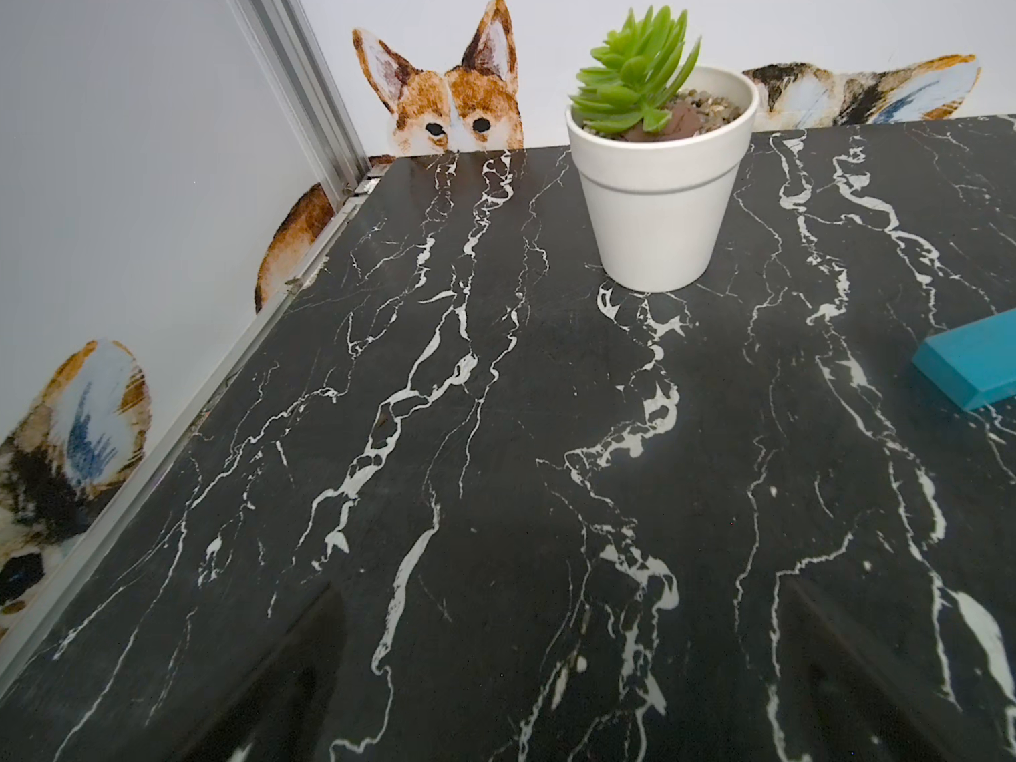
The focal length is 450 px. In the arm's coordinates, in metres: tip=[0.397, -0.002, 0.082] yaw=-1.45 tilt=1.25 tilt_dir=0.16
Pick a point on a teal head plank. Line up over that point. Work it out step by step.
Teal head plank: at (998, 356)
Spot straight below the gripper: (590, 682)
Error right in the image ~ 0.177 m
Error up in the image ~ 0.098 m
Image right, in the arm's axes = (cos(yaw), sin(yaw)) = (cos(-1.45), sin(-1.45)) = (0.121, -0.993)
Image up, in the arm's axes = (-sin(yaw), cos(yaw)) = (0.993, 0.121)
Move = error right * image right + error up * image up = 0.177 * (0.121, -0.993) + 0.098 * (0.993, 0.121) = (0.119, -0.164) m
New position = tip + move = (0.397, -0.002) + (0.119, -0.164) = (0.516, -0.166) m
Distance to move = sqrt(0.119**2 + (-0.164)**2) = 0.203 m
Lined up before the move (within 0.02 m)? 0.203 >= 0.02, so no
